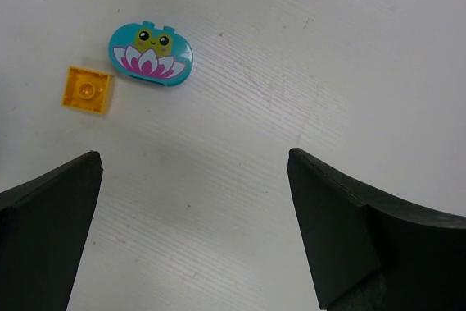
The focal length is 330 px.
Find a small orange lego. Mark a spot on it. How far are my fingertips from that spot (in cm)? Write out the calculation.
Where the fingertips would meet: at (194, 158), depth ≈ 14.9 cm
Small orange lego: at (88, 87), depth ≈ 25.3 cm
Ahead = object depth − fingertip depth = 25.3 − 14.9 = 10.4 cm
Right of the fingertips ≈ -8.7 cm
Down from the fingertips ≈ -4.2 cm
Distance = √(ahead² + right² + down²) = √(10.4² + (-8.7)² + (-4.2)²) = 14.2 cm
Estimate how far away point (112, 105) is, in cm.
26.9
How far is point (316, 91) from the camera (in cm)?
28.0
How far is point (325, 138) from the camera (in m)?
0.28
